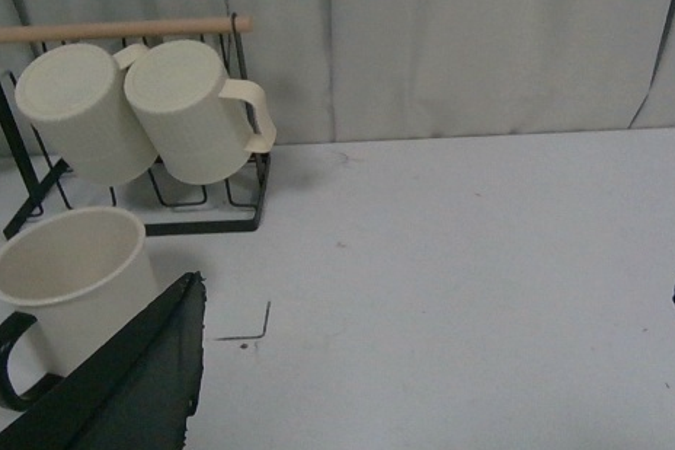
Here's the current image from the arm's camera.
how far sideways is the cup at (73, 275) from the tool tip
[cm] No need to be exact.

left: 22 centimeters

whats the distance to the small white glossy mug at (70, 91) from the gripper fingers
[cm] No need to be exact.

about 40 centimeters

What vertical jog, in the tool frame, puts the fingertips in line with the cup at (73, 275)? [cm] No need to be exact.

down: 22 centimeters

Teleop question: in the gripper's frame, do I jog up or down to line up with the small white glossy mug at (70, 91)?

down

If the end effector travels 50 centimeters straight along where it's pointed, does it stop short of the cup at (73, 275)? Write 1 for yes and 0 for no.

0

